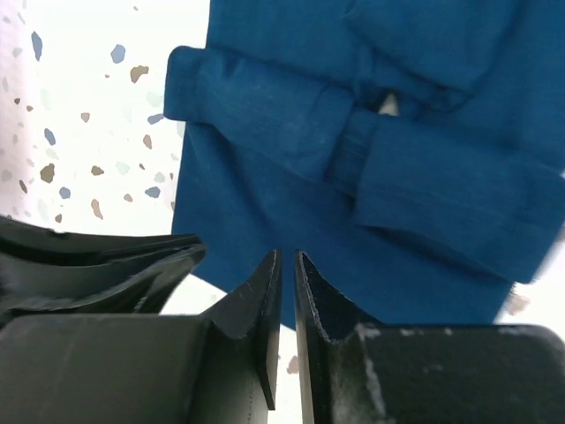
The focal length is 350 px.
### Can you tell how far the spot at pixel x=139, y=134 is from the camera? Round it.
27 centimetres.

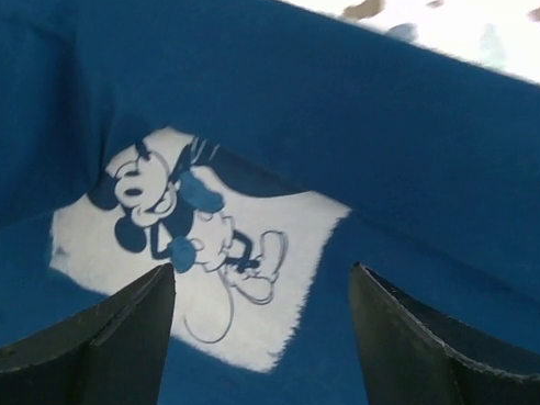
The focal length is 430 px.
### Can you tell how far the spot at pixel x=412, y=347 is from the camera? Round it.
9 centimetres.

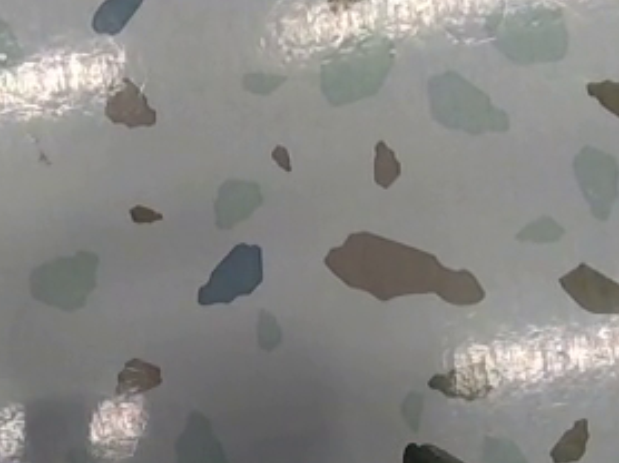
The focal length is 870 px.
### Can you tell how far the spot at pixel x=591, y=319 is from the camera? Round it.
18 centimetres.

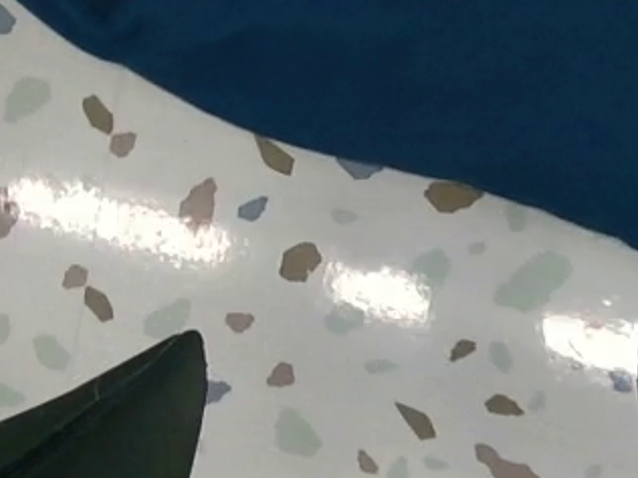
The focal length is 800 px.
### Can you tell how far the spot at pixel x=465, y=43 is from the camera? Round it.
25 centimetres.

